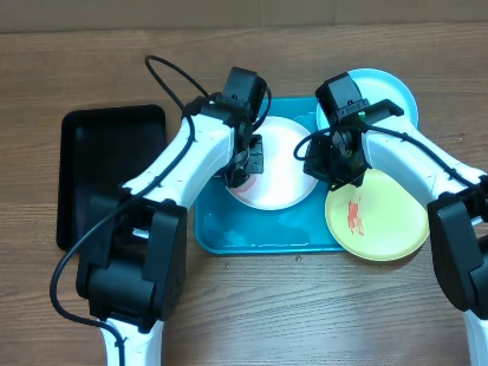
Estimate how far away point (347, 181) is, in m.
0.875
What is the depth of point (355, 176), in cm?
88.0
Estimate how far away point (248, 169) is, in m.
0.857
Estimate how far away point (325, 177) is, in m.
0.875
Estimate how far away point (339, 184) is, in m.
0.892
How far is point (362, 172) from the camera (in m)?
0.885
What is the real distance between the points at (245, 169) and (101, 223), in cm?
37.0
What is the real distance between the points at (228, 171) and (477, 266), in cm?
43.2
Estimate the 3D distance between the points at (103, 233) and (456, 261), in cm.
34.3
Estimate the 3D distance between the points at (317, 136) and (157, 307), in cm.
45.3
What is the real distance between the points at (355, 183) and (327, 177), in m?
0.046
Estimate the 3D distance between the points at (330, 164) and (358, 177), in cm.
6.1
